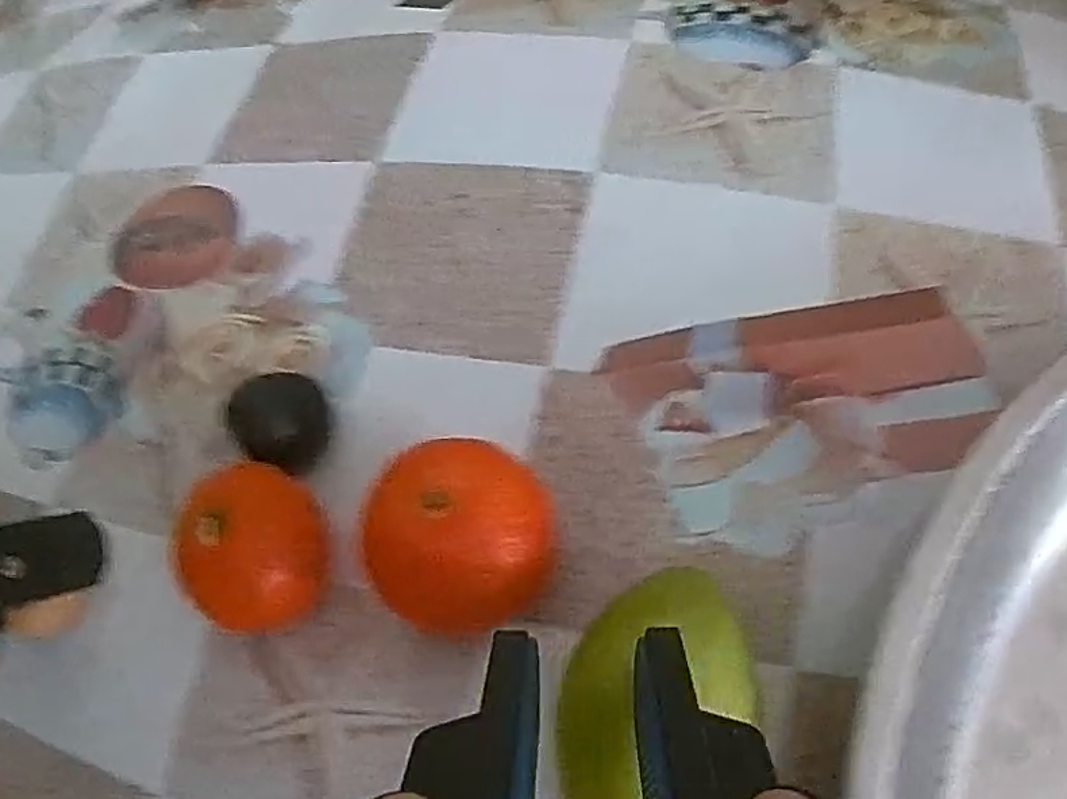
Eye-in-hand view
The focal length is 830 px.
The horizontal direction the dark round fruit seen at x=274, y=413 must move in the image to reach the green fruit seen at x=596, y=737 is right.
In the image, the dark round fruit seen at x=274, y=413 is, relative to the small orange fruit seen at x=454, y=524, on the left.
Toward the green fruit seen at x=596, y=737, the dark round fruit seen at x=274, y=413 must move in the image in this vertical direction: down.
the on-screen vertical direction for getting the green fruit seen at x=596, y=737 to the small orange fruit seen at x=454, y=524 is up
